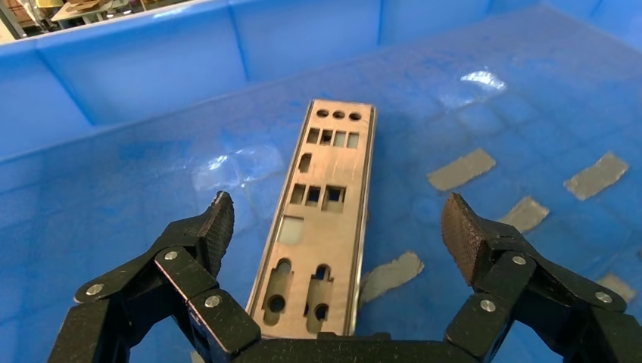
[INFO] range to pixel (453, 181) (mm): 238
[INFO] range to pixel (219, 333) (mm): 78
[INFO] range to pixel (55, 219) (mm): 232
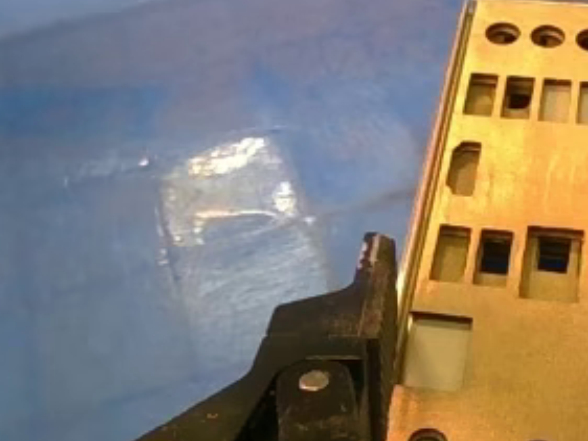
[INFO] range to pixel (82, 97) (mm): 287
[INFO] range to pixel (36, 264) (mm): 248
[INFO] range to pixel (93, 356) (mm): 226
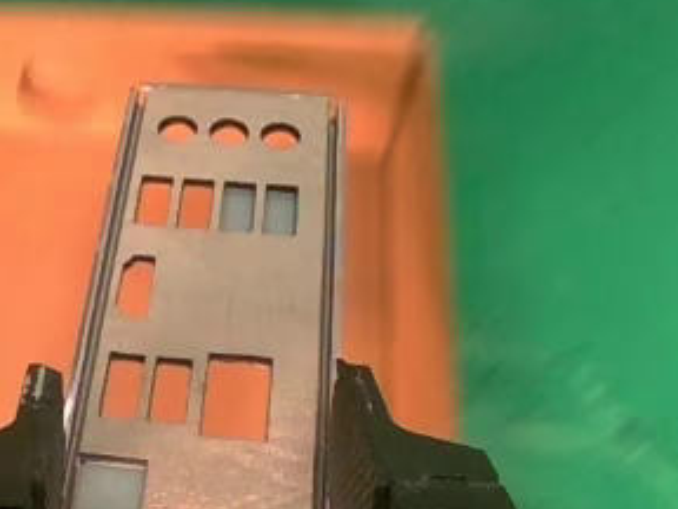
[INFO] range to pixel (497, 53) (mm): 327
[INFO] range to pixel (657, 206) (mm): 303
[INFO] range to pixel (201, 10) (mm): 327
